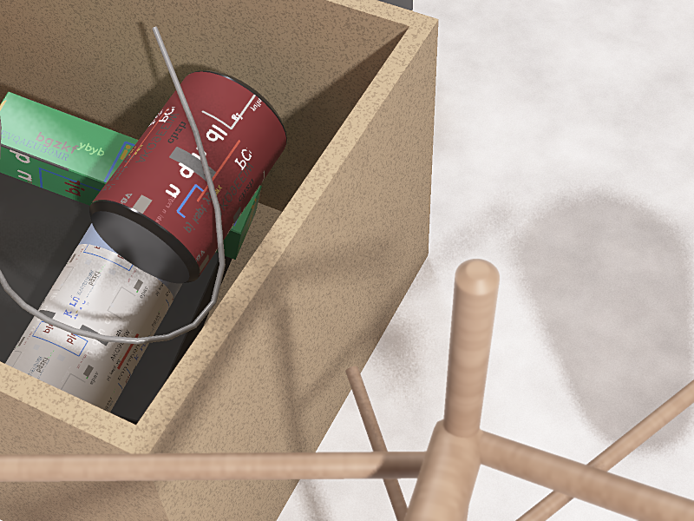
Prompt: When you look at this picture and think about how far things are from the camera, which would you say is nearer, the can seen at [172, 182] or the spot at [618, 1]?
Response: Of the can seen at [172, 182] and the spot at [618, 1], the shallower in depth is the can seen at [172, 182].

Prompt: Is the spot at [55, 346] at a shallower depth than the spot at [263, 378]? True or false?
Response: False.

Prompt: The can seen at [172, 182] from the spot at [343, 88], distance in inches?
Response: Going straight from the can seen at [172, 182] to the spot at [343, 88] covers 5.2 inches.

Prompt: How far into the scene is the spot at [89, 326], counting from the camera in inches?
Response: The distance between the lens and the spot at [89, 326] is 25.5 inches.

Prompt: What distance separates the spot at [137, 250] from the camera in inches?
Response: The camera's distance to the spot at [137, 250] comes out to 25.0 inches.

